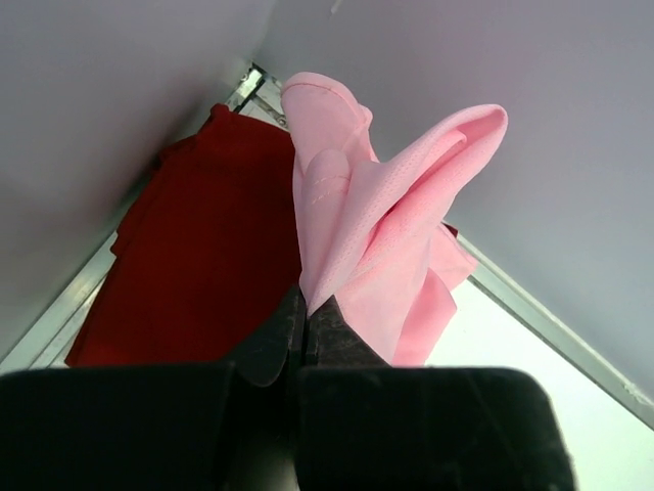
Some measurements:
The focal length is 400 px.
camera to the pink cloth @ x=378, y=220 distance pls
approx. 147 mm

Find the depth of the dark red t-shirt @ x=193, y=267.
approx. 284 mm

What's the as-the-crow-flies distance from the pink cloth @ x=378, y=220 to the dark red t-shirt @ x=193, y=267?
approx. 180 mm

